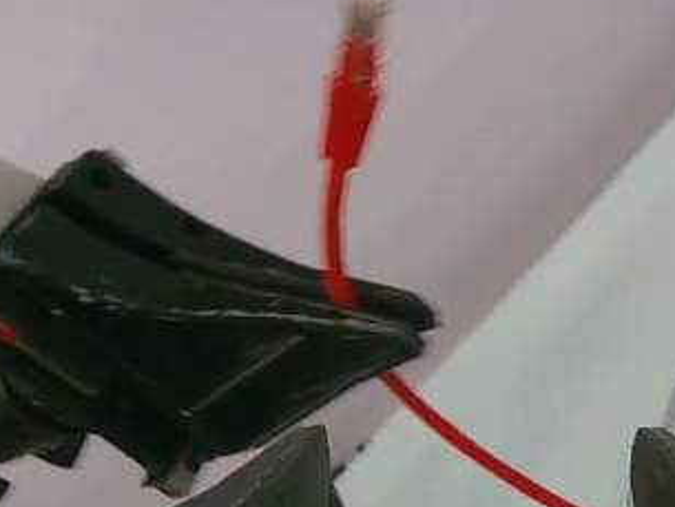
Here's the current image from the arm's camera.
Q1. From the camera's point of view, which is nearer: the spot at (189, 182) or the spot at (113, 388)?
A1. The spot at (113, 388)

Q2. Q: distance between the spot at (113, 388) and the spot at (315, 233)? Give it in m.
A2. 0.659 m

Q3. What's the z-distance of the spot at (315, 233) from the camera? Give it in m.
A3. 0.944 m

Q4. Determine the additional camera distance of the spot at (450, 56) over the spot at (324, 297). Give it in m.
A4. 0.623 m

